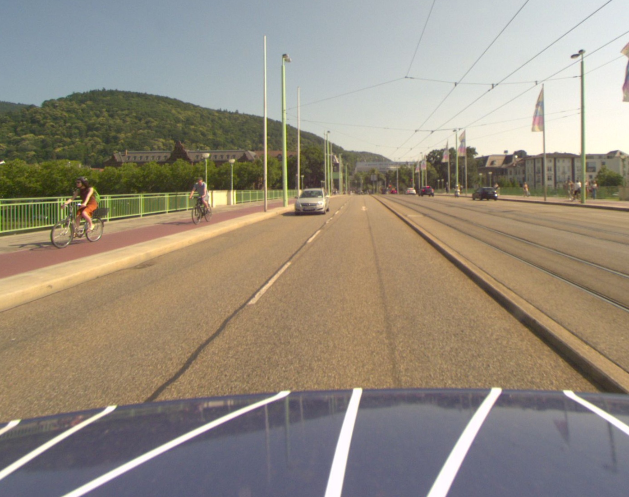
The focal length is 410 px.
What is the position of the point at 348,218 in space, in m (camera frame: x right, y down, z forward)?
(1.81, -1.58, 20.71)

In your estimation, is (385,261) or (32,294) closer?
(32,294)

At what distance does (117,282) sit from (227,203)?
77.5 feet

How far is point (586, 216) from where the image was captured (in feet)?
61.0

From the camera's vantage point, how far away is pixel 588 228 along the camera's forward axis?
12.6 meters

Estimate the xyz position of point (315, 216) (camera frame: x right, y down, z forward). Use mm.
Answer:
(194, -1797, 22505)

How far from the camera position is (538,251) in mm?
9093

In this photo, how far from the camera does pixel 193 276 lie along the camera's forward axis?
27.6 feet

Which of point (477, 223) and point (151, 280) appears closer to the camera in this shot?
point (151, 280)

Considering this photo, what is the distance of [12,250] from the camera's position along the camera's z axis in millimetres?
11023

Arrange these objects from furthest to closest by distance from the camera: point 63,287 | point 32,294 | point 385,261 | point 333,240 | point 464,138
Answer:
point 464,138 → point 333,240 → point 385,261 → point 63,287 → point 32,294

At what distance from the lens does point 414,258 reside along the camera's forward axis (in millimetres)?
9021

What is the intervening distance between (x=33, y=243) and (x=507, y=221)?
51.3 ft

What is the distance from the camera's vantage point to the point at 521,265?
25.0ft

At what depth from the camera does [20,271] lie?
838 cm

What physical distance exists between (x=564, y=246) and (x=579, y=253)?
99cm

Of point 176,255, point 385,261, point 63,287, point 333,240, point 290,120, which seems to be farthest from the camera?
point 290,120

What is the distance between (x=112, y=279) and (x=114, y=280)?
0.12 meters

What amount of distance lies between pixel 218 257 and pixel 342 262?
3.23 m

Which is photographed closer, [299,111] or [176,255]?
[176,255]

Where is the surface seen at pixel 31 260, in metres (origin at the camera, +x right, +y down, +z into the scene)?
(-5.89, 0.16, 9.52)

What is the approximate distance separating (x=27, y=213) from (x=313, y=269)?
32.4ft

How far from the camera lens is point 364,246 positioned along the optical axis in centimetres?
1114
